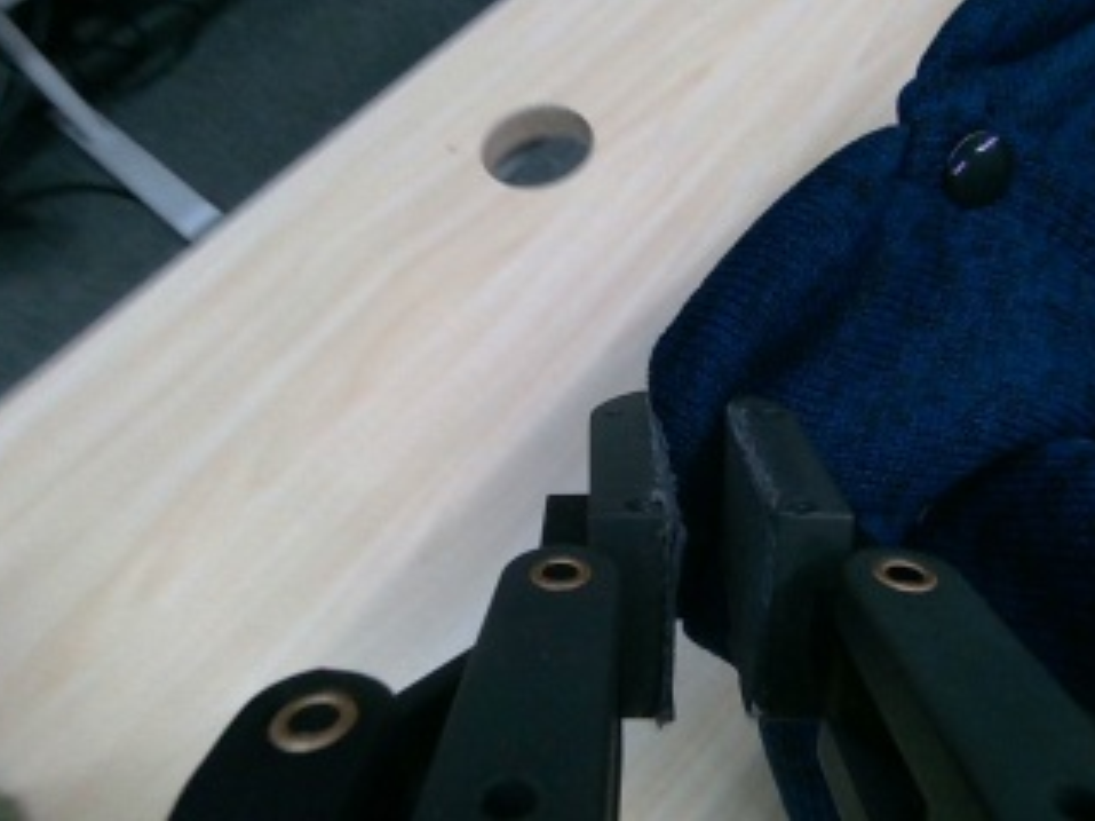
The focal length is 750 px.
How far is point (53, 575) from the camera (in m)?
0.260
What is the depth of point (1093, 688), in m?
0.090
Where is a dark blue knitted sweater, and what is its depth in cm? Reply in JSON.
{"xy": [1062, 393], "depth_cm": 10.2}
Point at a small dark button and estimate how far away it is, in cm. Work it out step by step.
Pixel: (980, 163)
Edge pixels: (978, 132), (978, 204)
Apparent size = 204 - 132 = 72 px
Physical size: about 1.2 cm
Distance from the camera = focal length * physical size / apparent size = 750 * 1.2 / 72 = 12.5 cm
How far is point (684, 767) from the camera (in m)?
0.212
